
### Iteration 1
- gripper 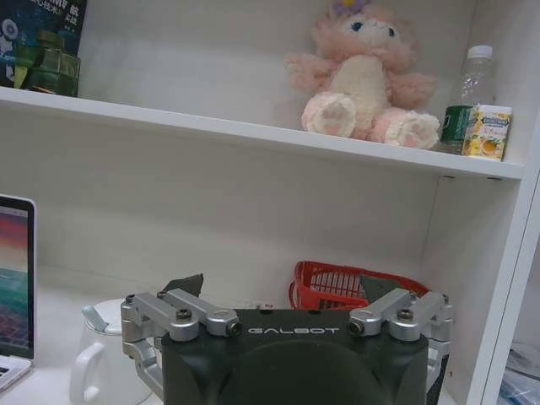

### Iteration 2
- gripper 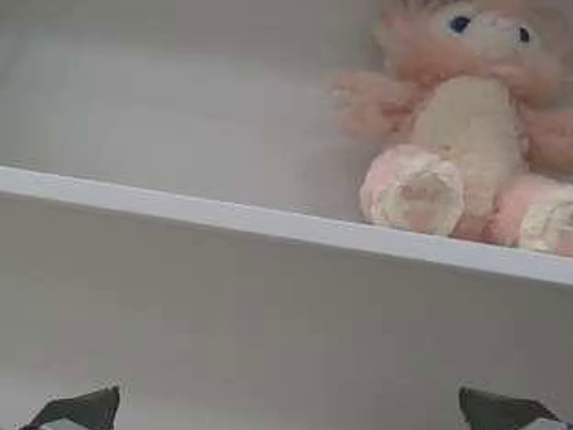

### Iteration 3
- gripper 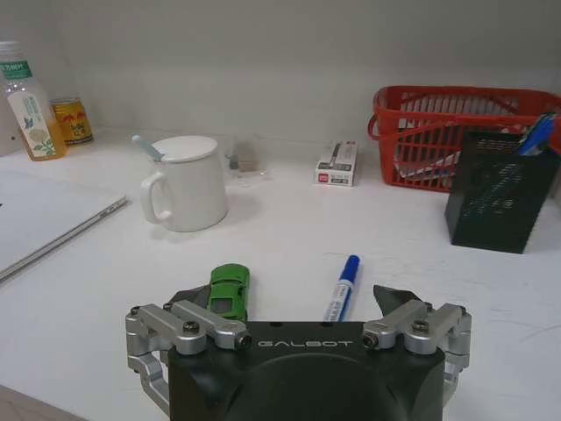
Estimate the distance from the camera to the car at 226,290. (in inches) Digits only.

11.8

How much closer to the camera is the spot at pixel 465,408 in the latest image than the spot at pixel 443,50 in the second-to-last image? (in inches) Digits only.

16.6

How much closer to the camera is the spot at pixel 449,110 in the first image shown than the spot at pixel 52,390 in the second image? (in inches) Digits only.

9.2

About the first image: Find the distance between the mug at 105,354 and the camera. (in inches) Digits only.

13.8

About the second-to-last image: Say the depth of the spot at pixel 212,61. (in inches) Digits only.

30.0

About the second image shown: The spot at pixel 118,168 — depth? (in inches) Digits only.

29.9

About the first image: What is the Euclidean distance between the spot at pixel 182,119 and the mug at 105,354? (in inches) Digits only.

11.6

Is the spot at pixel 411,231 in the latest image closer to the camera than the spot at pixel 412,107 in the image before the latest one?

Yes

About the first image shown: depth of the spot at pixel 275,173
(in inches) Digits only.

26.7

